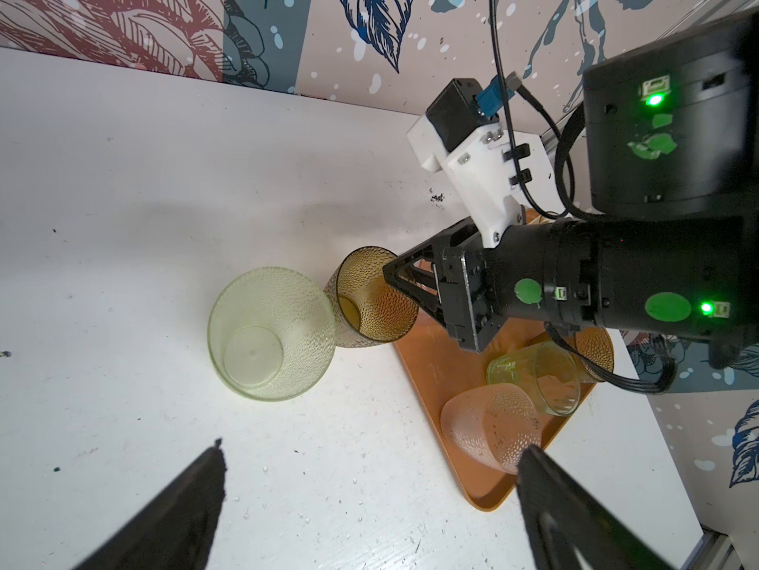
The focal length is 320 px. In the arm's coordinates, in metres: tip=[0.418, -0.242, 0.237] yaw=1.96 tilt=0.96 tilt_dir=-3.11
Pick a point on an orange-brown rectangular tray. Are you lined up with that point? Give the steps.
Orange-brown rectangular tray: at (446, 371)
Spot straight below the gripper: (252, 440)
Offset right in the image ≈ 0.210 m
Offset up in the image ≈ 0.065 m
Image right, in the arm's axes = (cos(yaw), sin(yaw)) = (cos(1.96), sin(1.96)) = (-0.379, 0.925)
Image up, in the arm's axes = (-sin(yaw), cos(yaw)) = (-0.925, -0.379)
Move = offset right * image right + offset up * image up = 0.210 * (-0.379, 0.925) + 0.065 * (-0.925, -0.379) = (-0.140, 0.170) m
Goal = tip + move = (0.418, -0.242) + (-0.140, 0.170) = (0.278, -0.072) m
Distance to move = sqrt((-0.140)^2 + 0.170^2) = 0.220 m
Lined up (within 0.02 m)? 0.220 >= 0.02, so no
